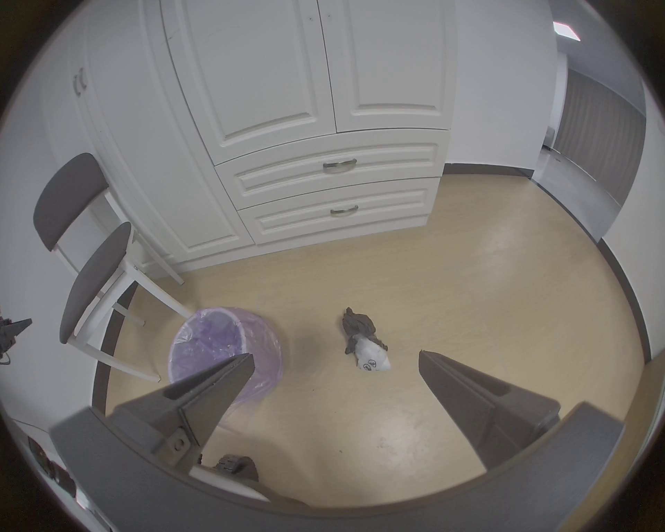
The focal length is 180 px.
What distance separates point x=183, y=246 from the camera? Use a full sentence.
Seen from the camera, point x=183, y=246 lies at a depth of 683mm.
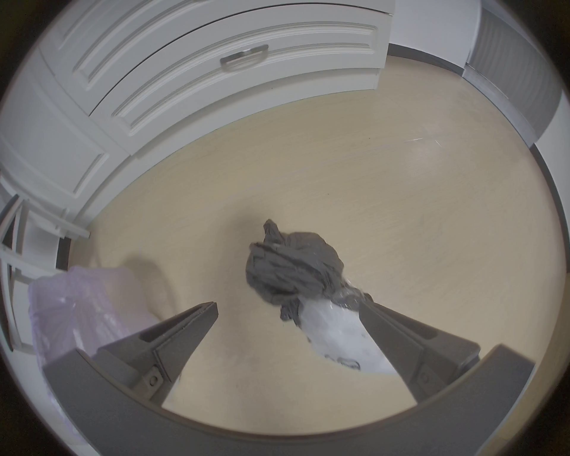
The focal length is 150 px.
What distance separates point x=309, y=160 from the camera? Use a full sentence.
Seen from the camera, point x=309, y=160 lies at a depth of 286mm.
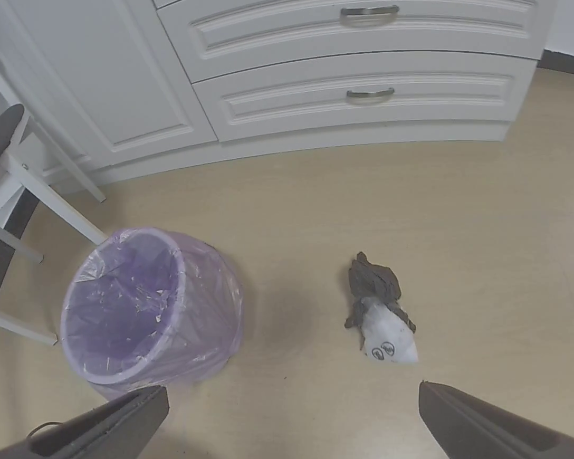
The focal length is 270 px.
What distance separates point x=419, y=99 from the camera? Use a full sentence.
Seen from the camera, point x=419, y=99 lies at a depth of 579mm.
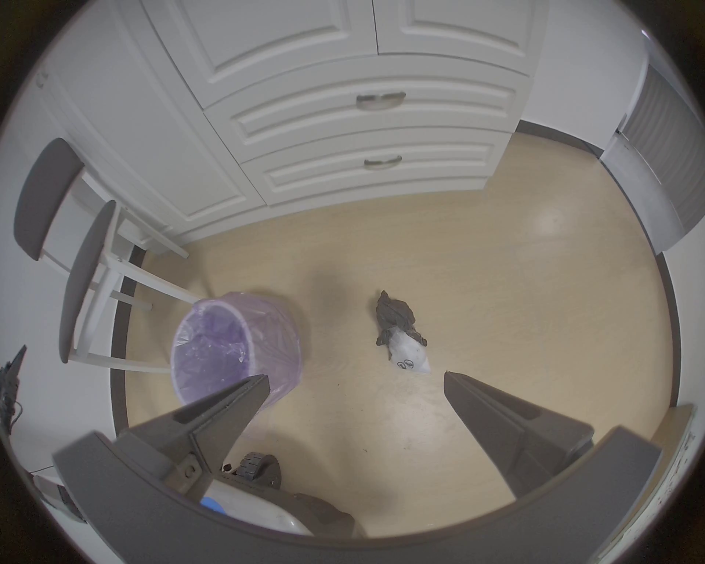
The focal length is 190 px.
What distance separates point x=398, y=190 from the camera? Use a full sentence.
Seen from the camera, point x=398, y=190 lies at a depth of 606mm.
